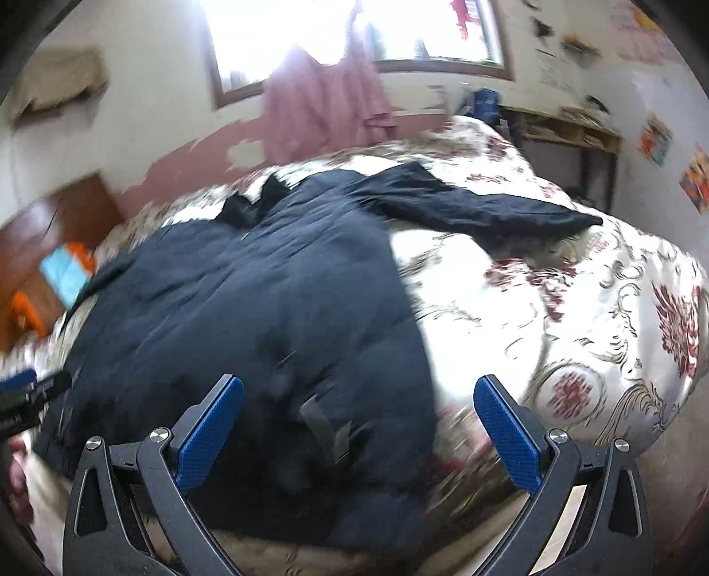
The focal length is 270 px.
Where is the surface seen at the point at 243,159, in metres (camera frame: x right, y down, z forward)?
(-0.632, -0.791, 1.299)

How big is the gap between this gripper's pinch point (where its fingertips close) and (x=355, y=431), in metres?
0.04

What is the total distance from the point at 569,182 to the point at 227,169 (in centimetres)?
255.0

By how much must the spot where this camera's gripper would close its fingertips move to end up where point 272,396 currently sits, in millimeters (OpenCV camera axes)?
(-53, 23, 26)

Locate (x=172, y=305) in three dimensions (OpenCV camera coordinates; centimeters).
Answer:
(-24.5, 0.8, 30.4)

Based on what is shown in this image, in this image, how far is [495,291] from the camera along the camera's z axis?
0.851ft

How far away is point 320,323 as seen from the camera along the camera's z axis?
199 millimetres

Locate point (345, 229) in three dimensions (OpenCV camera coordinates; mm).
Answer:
(-12, -77, 292)

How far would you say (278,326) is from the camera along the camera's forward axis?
0.19 metres

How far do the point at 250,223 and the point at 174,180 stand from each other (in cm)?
123.6

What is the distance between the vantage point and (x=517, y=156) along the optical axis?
0.88 m

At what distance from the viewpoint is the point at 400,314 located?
0.664 feet

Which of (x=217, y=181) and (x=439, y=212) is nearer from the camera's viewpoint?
(x=439, y=212)

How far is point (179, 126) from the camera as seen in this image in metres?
1.08

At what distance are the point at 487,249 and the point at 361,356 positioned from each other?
296 mm

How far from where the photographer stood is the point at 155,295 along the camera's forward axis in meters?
0.31

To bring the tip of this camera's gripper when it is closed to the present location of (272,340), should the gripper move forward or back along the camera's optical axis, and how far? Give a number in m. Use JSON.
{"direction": "forward", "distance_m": 0.054}

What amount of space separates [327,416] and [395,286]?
123mm

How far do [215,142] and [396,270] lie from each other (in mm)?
1528

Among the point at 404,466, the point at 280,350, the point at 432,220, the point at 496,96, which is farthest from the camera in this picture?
the point at 496,96

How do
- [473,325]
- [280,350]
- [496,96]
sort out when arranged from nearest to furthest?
[280,350] → [473,325] → [496,96]

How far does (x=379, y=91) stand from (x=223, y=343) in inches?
61.06

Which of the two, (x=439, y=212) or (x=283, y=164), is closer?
(x=439, y=212)

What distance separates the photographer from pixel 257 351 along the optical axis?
17.5 centimetres

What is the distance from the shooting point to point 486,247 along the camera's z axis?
1.226ft

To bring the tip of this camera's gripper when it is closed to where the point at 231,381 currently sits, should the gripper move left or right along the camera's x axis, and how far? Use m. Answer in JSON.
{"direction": "left", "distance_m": 0.055}

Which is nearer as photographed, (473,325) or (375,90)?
(473,325)
